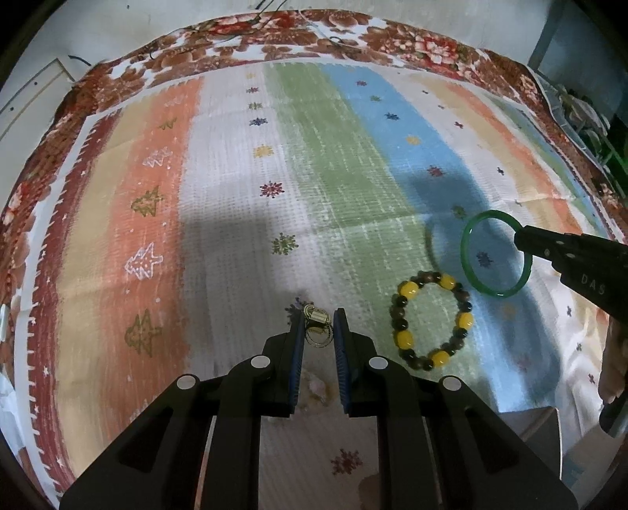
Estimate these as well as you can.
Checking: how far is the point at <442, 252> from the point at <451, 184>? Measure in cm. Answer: Best guess: 10.3 cm.
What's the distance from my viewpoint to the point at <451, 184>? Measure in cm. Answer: Looks like 24.8 cm.
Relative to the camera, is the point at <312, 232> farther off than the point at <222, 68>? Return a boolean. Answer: False
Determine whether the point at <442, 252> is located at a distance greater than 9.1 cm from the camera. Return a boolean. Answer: True
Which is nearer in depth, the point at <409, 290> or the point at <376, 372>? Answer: The point at <376, 372> is closer.
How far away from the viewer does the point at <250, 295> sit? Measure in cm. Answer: I'd say 17.4 cm.
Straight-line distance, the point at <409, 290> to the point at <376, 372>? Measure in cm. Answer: I'd say 12.0 cm.
